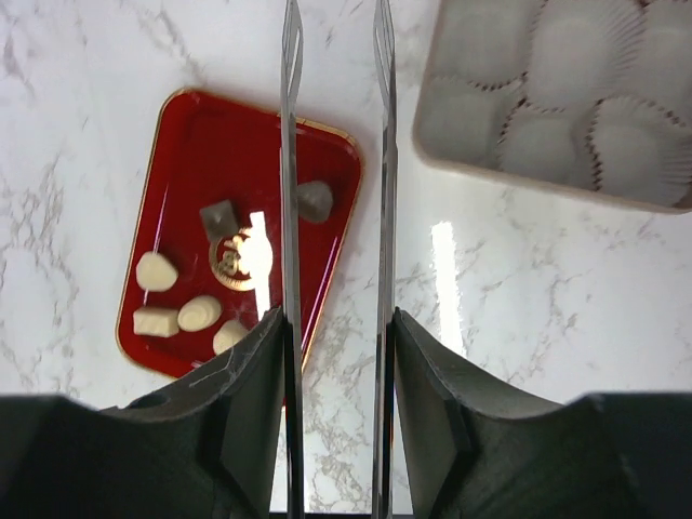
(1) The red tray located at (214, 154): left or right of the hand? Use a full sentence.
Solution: With the gripper as reference, the red tray sits to the left.
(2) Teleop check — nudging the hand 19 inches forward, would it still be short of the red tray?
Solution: No
